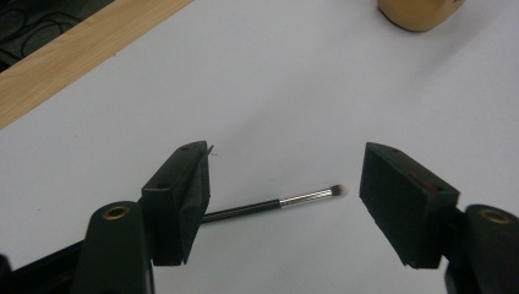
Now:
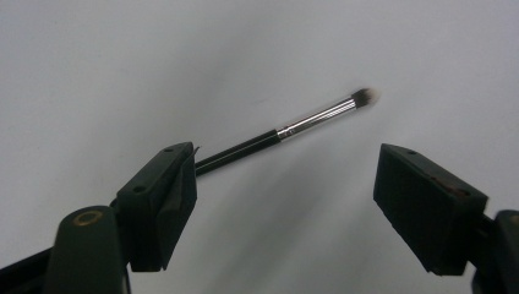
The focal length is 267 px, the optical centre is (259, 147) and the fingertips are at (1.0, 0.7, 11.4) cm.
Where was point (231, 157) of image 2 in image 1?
[244, 212]
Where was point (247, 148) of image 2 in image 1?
[257, 208]
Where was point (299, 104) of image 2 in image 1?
[297, 186]
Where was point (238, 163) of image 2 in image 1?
[247, 217]
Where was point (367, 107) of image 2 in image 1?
[340, 196]
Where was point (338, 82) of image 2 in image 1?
[322, 178]
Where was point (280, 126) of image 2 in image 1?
[282, 198]
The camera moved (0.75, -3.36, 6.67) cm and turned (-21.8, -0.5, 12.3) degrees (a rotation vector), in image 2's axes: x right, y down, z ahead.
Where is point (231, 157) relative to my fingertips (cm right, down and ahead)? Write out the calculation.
Match in image 1: (244, 212)
Lens distortion: small
Corrected for the turn = (244, 212) rotated by (21.8, 0.5, -12.3) degrees = (250, 111)
Parallax in y = 111 - 157 = -46 px
Pixels from centre = 111 - 147 = -36 px
Depth = (focal length * move down - pixels from centre * move ahead) / parallax = (267 * (-3.36) - (-36) * 6.67) / (-46) = (-897.12 - (-240.12)) / (-46) = -657 / (-46) = 14.3 cm
Right of the camera = (x - centre x) * depth / focal length = (231 - 259) * 14.3 / 267 = -1.5 cm
Down from the camera = (y - centre y) * depth / focal length = (157 - 147) * 14.3 / 267 = 0.5 cm
Offset = (right, down, depth) - fingertips = (-1.5, 0.5, 14.3) - (1.0, 0.7, 11.4) = (-2.5, -0.2, 2.9) cm
Between the fingers? no
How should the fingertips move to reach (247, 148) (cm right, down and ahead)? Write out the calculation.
Match in image 1: (257, 208)
Lens distortion: small
Corrected for the turn = (257, 208) rotated by (21.8, 0.5, -12.3) degrees = (261, 105)
Parallax in y = 105 - 148 = -43 px
Pixels from centre = 105 - 147 = -42 px
Depth = (focal length * move down - pixels from centre * move ahead) / parallax = (267 * (-3.36) - (-42) * 6.67) / (-43) = (-897.12 - (-280.14)) / (-43) = -616.98 / (-43) = 14.3 cm
Right of the camera = (x - centre x) * depth / focal length = (247 - 259) * 14.3 / 267 = -0.6 cm
Down from the camera = (y - centre y) * depth / focal length = (148 - 147) * 14.3 / 267 = 0.1 cm
Offset = (right, down, depth) - fingertips = (-0.6, 0.1, 14.3) - (1.0, 0.7, 11.4) = (-1.6, -0.6, 2.9) cm
Between the fingers? no
